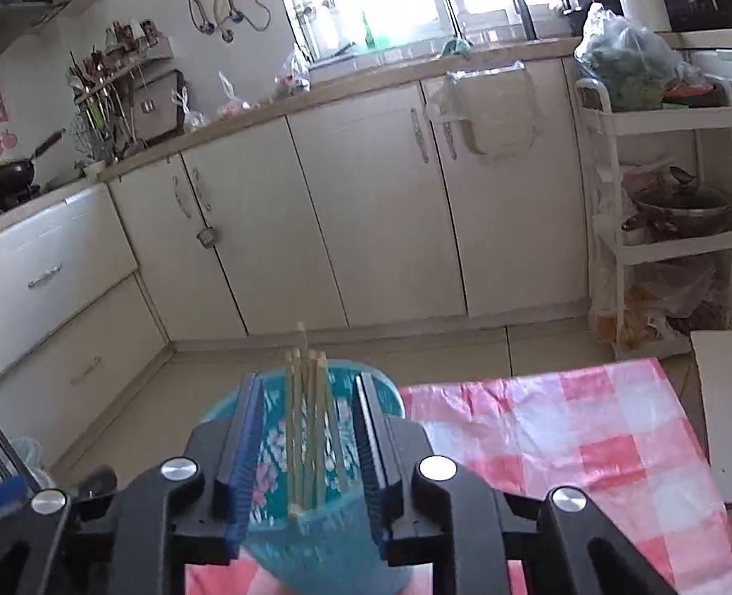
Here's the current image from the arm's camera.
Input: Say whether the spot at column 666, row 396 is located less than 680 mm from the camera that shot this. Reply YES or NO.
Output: YES
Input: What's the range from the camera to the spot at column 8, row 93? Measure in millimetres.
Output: The depth of the spot at column 8, row 93 is 1270 mm.
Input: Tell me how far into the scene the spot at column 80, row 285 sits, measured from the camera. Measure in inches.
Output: In camera coordinates, the spot at column 80, row 285 has a depth of 45.3 in.
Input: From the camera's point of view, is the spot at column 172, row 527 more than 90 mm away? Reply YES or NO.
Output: NO
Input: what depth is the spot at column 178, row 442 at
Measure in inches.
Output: Relative to the camera, the spot at column 178, row 442 sits at a depth of 45.1 in.
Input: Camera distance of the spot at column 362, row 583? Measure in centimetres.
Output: Looking through the camera, the spot at column 362, row 583 is about 24.1 cm away.
